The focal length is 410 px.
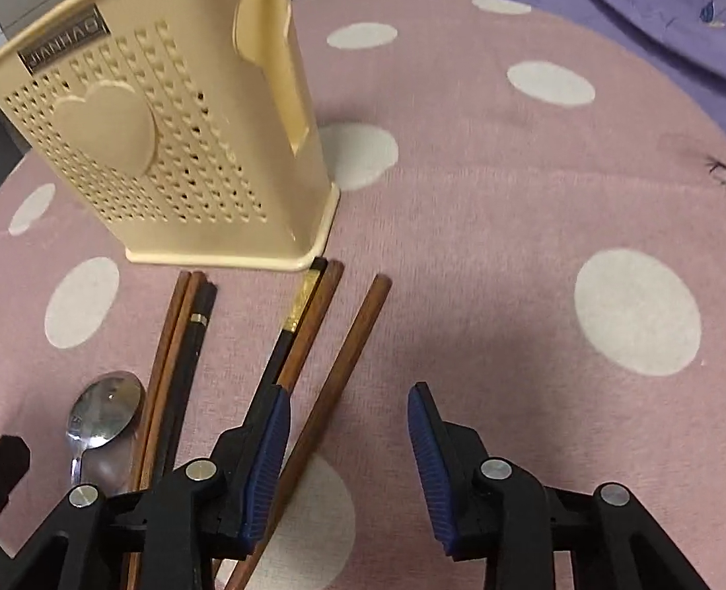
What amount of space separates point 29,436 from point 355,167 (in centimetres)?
25.8

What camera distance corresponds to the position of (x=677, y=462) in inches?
4.65

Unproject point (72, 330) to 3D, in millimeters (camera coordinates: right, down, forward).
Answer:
(-179, 22, 204)

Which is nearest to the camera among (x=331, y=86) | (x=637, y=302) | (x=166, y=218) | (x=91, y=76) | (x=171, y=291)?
(x=91, y=76)

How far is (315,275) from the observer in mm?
188

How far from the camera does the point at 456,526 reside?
0.220 ft

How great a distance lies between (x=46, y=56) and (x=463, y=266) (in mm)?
199

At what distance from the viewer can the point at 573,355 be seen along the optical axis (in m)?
0.152

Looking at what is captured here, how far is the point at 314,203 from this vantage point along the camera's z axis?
19.4cm

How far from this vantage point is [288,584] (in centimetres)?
12.2

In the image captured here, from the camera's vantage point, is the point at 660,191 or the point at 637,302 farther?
the point at 660,191

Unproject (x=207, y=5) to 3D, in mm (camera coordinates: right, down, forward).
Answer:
(-43, -81, 86)

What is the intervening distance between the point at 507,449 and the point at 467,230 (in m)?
0.107

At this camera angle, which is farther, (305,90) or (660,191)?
(660,191)

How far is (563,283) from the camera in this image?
171 millimetres

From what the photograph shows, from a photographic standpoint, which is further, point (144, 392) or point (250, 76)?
point (144, 392)

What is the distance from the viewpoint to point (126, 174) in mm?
153

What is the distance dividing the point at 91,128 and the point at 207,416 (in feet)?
0.438

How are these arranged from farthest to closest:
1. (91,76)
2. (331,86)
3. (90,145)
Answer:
(331,86)
(90,145)
(91,76)

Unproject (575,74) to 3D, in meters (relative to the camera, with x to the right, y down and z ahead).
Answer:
(0.177, -0.180, 0.265)

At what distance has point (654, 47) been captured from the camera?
14.44 inches

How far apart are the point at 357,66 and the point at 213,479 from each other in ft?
1.081

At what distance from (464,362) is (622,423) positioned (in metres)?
0.073
